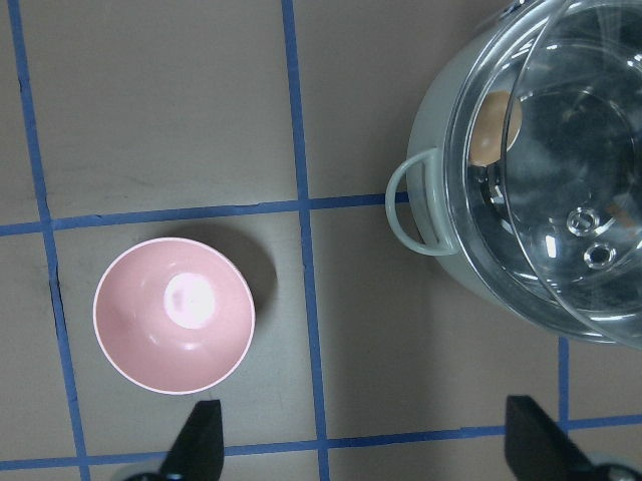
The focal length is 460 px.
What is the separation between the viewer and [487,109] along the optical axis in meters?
0.34

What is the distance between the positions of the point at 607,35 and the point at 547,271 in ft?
0.61

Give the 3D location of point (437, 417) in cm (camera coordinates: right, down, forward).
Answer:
(11.0, 17.5, 45.6)

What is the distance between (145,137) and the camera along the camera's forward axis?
42.1cm

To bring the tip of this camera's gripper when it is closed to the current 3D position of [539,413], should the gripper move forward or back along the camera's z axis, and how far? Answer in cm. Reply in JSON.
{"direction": "back", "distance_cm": 2.9}

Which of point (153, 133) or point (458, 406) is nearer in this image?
point (153, 133)

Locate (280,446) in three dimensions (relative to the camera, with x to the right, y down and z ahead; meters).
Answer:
(-0.045, 0.205, 0.460)

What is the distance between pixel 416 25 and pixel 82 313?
407 mm

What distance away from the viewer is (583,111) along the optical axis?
0.38 m

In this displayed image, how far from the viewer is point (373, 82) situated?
16.33 inches

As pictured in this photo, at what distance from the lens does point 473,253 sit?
0.977 feet

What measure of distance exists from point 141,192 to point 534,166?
1.133 feet

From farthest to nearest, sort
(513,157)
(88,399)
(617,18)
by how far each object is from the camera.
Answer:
(88,399) → (513,157) → (617,18)

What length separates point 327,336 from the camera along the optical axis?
0.45 m

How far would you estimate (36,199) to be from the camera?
42.8 centimetres

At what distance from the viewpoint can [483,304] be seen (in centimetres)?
44.1

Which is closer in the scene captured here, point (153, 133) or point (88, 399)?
point (153, 133)

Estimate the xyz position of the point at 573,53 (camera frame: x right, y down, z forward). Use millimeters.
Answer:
(192, -145, 359)

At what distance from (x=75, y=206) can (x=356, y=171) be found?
26.2 cm

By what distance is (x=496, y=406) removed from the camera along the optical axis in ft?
1.49

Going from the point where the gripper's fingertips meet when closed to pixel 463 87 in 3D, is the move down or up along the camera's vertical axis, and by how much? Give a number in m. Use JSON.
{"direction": "up", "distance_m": 0.153}

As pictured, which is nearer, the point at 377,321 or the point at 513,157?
the point at 513,157

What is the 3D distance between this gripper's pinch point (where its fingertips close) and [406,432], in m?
0.33

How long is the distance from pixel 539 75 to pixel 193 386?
38.4 centimetres

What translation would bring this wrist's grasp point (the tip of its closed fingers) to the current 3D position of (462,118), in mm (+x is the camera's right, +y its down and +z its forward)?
(75, -135, 132)

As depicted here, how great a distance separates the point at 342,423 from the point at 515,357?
0.590ft

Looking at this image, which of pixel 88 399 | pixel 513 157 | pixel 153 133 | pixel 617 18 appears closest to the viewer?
pixel 617 18
